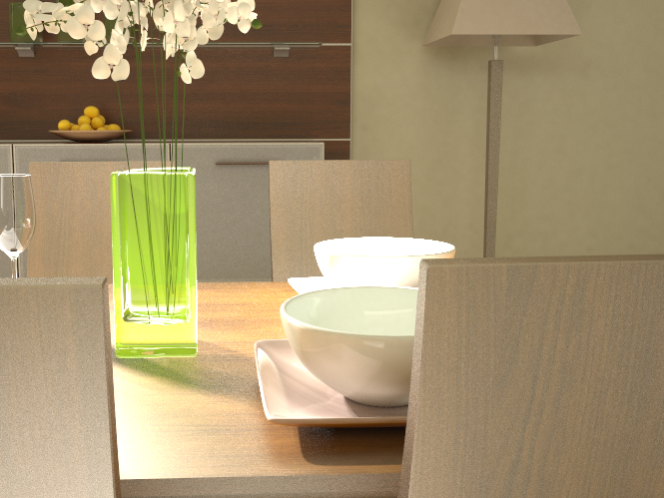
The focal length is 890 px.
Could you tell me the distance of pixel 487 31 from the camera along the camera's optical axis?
3.39m

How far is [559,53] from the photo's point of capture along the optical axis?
401 centimetres

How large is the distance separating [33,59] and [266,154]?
1103 mm

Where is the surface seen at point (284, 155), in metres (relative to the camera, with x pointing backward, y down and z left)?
(-3.53, -0.37, 0.19)

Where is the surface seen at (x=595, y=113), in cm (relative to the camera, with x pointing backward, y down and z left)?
(-406, -61, -117)

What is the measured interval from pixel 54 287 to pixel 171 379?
636mm

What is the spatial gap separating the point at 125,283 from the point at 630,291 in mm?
745

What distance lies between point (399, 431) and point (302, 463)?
0.44ft

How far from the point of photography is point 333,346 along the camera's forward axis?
90cm

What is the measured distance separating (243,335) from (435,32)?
262 centimetres

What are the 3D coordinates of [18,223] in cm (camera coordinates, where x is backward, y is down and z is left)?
(-134, -4, 49)

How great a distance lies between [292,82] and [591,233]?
1529 millimetres

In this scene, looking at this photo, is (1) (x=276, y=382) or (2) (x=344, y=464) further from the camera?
(1) (x=276, y=382)

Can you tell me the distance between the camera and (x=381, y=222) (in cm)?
220

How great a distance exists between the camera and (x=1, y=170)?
3397 millimetres

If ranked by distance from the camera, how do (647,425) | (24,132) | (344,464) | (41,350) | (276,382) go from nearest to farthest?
(41,350) → (647,425) → (344,464) → (276,382) → (24,132)

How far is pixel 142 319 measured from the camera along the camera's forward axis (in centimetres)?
117

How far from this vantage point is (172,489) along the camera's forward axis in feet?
2.55

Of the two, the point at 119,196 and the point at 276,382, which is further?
the point at 119,196

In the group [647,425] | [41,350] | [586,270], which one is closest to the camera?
[41,350]

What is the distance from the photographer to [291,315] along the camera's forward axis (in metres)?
1.01

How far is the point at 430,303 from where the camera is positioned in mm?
549

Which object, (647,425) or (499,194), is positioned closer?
(647,425)
